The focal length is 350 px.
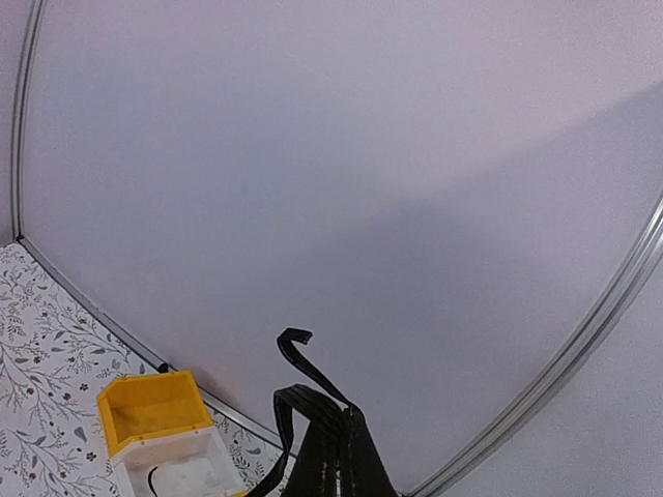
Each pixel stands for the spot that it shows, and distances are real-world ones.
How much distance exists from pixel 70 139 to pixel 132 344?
445mm

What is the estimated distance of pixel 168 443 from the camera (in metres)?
0.44

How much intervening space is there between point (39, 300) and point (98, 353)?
0.690 ft

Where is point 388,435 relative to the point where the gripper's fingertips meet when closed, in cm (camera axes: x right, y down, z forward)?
(9.4, 26.9, 44.4)

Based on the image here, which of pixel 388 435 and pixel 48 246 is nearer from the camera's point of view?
pixel 388 435

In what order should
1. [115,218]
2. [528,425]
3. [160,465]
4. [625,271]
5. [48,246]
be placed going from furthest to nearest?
1. [48,246]
2. [115,218]
3. [160,465]
4. [528,425]
5. [625,271]

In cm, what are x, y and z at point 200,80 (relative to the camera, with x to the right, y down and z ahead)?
(-18.8, -23.6, 44.0)

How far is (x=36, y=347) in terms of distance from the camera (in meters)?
0.51

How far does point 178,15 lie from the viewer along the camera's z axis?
1.365ft

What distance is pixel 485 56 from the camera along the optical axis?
330 millimetres

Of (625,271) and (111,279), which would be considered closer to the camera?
(625,271)

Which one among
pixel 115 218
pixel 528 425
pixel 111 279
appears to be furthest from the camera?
pixel 111 279

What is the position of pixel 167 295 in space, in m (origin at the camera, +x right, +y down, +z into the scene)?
(-0.298, 0.089, 0.586)

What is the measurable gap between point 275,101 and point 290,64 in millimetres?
52

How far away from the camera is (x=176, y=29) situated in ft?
1.39

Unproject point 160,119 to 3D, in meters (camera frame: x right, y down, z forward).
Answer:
(-0.267, -0.196, 0.479)

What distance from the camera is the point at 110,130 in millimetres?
518

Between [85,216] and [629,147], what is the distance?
913mm

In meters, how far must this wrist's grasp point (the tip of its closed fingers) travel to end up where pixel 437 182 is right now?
0.35

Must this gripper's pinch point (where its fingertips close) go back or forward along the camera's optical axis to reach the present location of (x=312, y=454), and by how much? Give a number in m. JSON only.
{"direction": "back", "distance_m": 0.023}

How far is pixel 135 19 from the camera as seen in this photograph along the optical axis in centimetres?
43.8

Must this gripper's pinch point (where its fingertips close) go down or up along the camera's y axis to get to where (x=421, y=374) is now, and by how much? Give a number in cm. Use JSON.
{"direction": "down", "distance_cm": 13.4}

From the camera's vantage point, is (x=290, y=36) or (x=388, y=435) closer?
(x=290, y=36)

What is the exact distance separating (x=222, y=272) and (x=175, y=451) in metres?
0.31

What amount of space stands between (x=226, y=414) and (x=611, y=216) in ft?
2.31

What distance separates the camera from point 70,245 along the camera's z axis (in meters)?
0.65

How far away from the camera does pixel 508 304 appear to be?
1.349 feet
